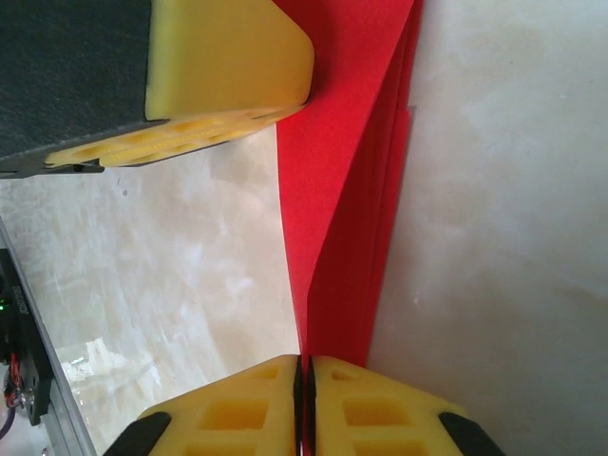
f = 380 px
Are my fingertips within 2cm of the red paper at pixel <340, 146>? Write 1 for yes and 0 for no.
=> 0
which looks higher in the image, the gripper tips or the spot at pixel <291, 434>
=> the gripper tips
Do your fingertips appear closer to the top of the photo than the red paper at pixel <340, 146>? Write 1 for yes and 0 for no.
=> 0
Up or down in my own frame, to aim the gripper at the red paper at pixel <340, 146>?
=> up
